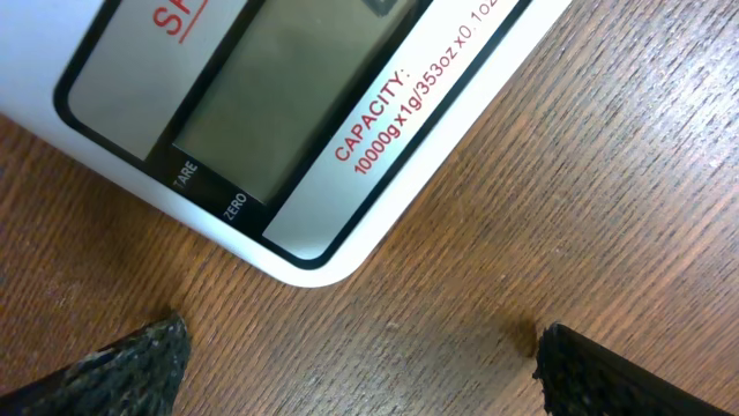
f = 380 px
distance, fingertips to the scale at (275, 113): 6.0 cm
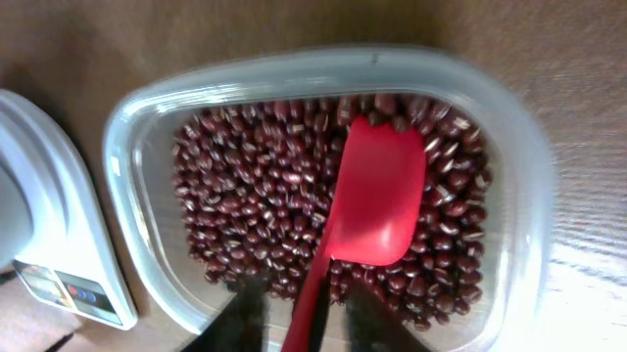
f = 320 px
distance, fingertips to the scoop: 3.4 cm
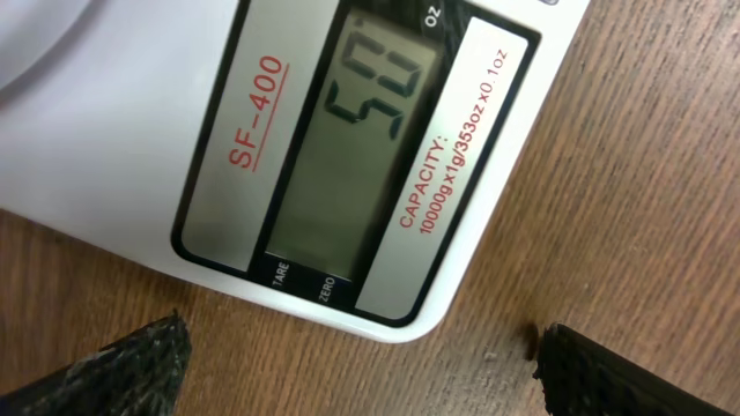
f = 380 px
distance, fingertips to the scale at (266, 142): 5.5 cm
